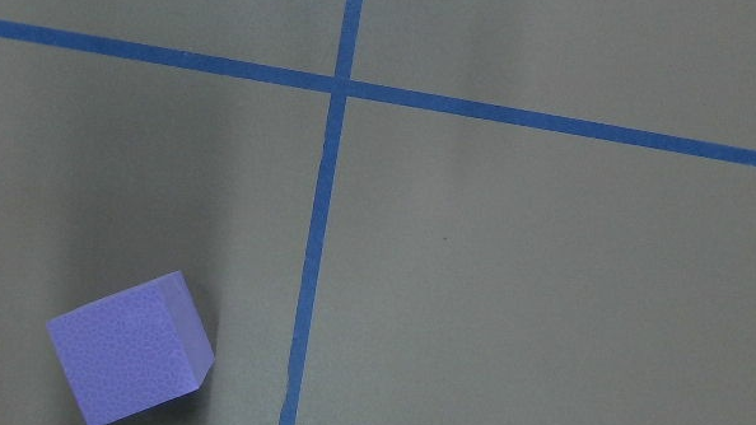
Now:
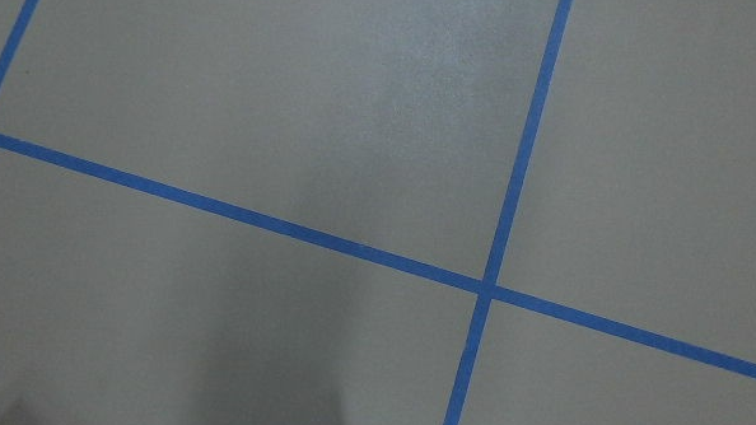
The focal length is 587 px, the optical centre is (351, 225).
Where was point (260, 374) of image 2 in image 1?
[91, 219]
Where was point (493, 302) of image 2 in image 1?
[348, 100]
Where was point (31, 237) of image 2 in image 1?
out of view
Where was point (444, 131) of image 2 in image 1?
out of view
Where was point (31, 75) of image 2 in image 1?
out of view
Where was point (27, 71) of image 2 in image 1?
out of view
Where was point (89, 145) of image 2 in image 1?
out of view
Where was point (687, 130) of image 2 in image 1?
out of view
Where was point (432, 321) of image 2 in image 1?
[281, 131]
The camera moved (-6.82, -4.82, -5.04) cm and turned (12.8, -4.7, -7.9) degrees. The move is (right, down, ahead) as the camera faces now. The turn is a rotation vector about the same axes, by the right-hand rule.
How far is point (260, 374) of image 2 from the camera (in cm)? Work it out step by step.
In image 1: (91, 219)
Lens distortion: small
Without the rotation = (91, 219) rotated by (-12.8, 4.7, 7.9) degrees = (137, 317)
Parallax in x = 137 - 260 = -123 px
Pixels from centre = 137 - 351 = -214 px
Depth = (focal length * move right - pixels from centre * move ahead) / parallax = (587 * (-6.82) - (-214) * (-5.04)) / (-123) = (-4003.34 - 1078.56) / (-123) = -5081.9 / (-123) = 41.3 cm
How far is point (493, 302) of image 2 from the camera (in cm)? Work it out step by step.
In image 1: (348, 100)
Lens distortion: small
Without the rotation = (348, 100) rotated by (-12.8, 4.7, 7.9) degrees = (404, 236)
Parallax in x = 404 - 493 = -89 px
Pixels from centre = 404 - 351 = 53 px
Depth = (focal length * move right - pixels from centre * move ahead) / parallax = (587 * (-6.82) - 53 * (-5.04)) / (-89) = (-4003.34 - (-267.12)) / (-89) = -3736.22 / (-89) = 42.0 cm
